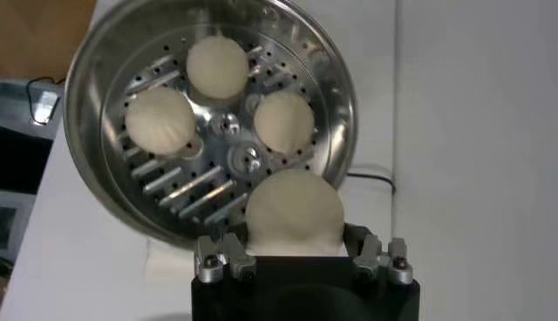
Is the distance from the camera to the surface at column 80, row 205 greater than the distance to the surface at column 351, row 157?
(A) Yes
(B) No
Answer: (A) Yes
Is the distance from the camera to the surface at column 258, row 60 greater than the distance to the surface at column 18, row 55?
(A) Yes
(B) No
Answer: (B) No
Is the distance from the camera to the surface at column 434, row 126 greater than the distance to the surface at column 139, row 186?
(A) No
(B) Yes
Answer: (B) Yes
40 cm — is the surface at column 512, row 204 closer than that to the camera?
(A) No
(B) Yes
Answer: (A) No
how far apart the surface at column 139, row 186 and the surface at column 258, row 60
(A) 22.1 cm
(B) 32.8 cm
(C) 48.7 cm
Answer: (A) 22.1 cm
